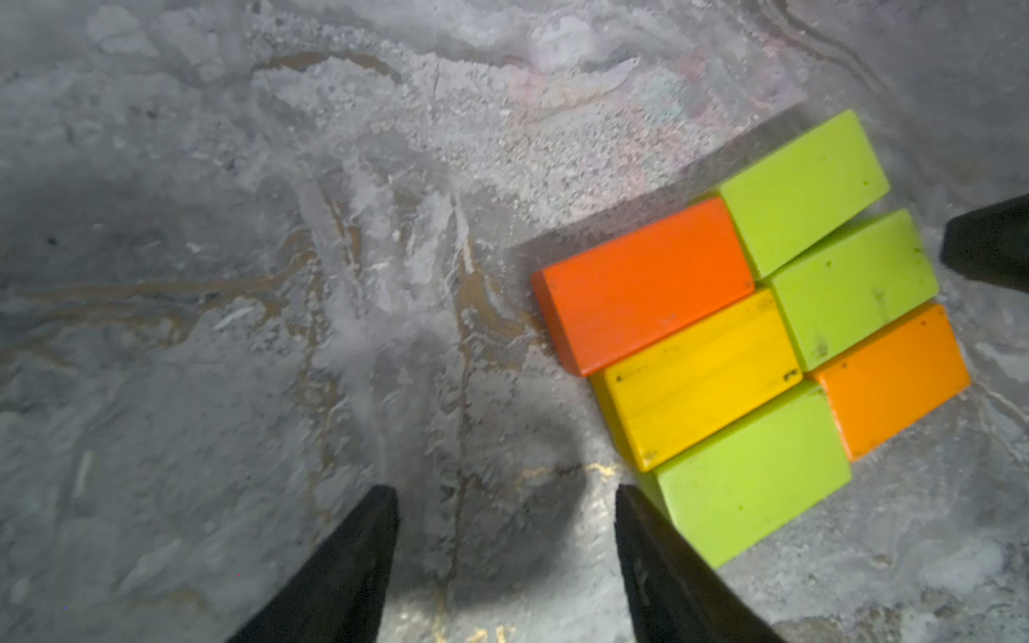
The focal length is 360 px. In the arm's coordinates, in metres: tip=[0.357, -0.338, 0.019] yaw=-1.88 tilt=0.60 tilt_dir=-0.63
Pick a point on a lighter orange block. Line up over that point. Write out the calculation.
Lighter orange block: at (891, 378)
Where the gripper would land: (502, 495)
Gap right in the image ≈ 0.119 m
Gap up in the image ≈ 0.030 m
Image right, in the arm's axes = (cos(yaw), sin(yaw)) = (cos(-1.88), sin(-1.88)) = (-0.304, -0.953)
Image up, in the arm's axes = (-sin(yaw), cos(yaw)) = (0.953, -0.304)
Move = gap right × image right + gap up × image up = 0.119 × (-0.304, -0.953) + 0.030 × (0.953, -0.304) = (-0.008, -0.123) m
Goal = tip + move = (0.357, -0.338) + (-0.008, -0.123) = (0.349, -0.461) m
Distance to move = √((-0.008)² + (-0.123)²) = 0.123 m
Lined up already (within 0.02 m)? 0.123 ≥ 0.02, so no
